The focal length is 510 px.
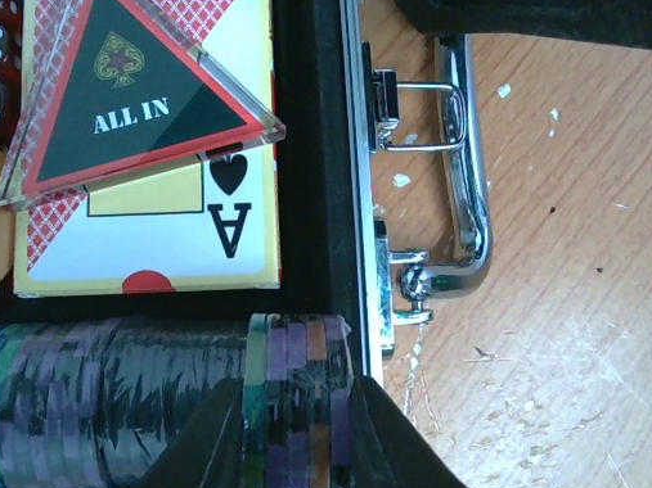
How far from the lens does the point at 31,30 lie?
122 mm

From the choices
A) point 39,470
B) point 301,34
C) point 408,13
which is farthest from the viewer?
point 408,13

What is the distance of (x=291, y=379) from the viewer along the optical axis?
0.268 feet

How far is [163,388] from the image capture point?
107 mm

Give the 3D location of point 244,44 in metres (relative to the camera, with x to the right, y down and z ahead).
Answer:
(-0.021, -0.052, 0.127)

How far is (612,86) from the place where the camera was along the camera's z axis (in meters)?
0.166

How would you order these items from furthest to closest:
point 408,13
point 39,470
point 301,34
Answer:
1. point 408,13
2. point 301,34
3. point 39,470

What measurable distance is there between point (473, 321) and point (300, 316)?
0.078 meters

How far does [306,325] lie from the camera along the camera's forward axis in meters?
0.092

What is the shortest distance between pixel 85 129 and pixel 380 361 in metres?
0.089

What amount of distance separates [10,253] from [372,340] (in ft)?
0.300

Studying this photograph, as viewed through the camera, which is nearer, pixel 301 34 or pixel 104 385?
pixel 104 385

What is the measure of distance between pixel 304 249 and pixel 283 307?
16mm

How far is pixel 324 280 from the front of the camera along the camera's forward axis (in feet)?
0.393

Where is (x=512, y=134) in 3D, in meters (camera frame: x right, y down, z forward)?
(0.059, -0.035, 0.162)

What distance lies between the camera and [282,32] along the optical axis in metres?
0.134

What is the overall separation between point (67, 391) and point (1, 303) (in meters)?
0.037

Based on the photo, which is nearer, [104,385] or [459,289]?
[104,385]

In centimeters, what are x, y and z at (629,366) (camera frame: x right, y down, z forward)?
(9.2, 3.7, 15.9)

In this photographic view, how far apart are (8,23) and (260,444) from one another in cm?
13.5

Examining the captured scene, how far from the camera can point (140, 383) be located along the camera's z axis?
0.351 ft

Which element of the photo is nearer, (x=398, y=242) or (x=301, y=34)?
(x=301, y=34)

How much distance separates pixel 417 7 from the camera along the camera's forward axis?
0.143m
